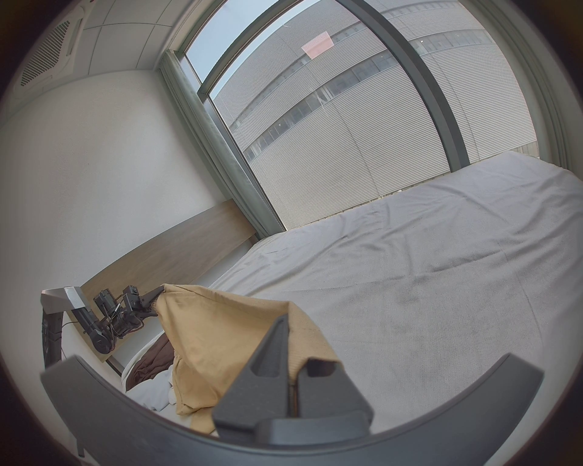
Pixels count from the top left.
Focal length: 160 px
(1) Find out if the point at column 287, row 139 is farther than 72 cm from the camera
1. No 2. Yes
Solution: 2.
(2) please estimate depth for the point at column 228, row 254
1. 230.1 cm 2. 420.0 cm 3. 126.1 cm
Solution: 3.
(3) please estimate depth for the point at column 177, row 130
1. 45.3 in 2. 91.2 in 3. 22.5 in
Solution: 1.
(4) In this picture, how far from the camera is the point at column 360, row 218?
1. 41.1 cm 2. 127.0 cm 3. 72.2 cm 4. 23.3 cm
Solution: 3.
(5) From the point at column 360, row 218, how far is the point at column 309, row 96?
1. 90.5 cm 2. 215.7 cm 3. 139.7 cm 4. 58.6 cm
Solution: 1.
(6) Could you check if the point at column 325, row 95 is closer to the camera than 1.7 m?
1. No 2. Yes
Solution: 2.
